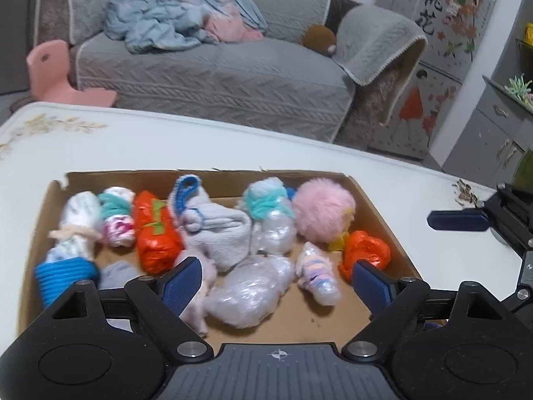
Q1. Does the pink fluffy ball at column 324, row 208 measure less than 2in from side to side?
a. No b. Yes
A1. a

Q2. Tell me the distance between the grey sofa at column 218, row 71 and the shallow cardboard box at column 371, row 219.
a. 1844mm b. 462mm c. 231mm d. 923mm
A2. d

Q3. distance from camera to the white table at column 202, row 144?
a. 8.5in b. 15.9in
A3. b

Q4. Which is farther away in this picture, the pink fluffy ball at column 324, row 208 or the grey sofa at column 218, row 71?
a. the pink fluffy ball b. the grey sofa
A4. b

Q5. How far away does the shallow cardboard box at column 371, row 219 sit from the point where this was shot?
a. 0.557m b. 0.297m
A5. b

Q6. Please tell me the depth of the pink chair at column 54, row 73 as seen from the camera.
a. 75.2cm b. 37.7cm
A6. a

